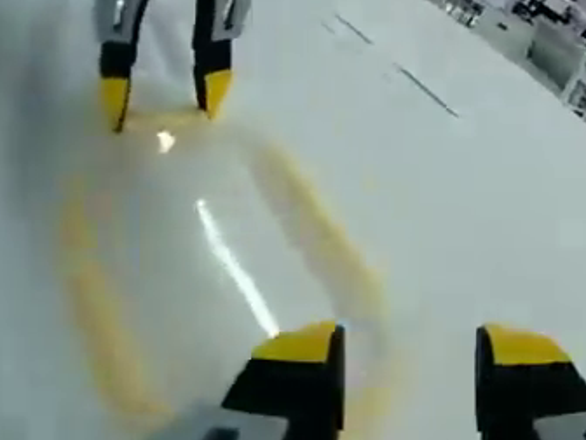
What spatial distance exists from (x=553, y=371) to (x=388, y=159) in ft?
0.850

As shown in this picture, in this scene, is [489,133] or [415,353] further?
[489,133]

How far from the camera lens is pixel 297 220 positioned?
23.4 cm

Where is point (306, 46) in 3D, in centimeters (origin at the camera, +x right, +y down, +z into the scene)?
(0.7, -20.8, 41.4)

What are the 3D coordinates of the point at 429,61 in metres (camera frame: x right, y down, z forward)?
(0.215, -0.259, 0.530)

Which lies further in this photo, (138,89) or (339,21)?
(339,21)

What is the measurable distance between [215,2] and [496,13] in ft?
8.124

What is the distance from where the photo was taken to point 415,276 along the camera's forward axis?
0.230m

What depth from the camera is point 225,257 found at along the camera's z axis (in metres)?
0.203

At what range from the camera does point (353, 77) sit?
1.300ft

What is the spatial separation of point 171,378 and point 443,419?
0.138m

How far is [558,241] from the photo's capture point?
30.4 centimetres

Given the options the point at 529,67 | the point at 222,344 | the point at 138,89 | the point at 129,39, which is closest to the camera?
the point at 222,344

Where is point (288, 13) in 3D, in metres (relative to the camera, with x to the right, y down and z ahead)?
(-0.023, -0.293, 0.476)

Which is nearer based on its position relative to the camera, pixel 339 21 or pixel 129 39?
pixel 129 39

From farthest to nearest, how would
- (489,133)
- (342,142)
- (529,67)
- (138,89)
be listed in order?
(529,67)
(489,133)
(342,142)
(138,89)

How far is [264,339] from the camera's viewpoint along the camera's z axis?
17.8 cm

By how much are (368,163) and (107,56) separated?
0.714 ft

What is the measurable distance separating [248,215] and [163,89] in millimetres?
138

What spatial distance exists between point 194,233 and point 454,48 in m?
0.702

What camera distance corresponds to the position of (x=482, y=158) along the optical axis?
1.208 feet

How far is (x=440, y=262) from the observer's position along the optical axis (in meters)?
0.244

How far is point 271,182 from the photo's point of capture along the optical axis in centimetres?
25.0
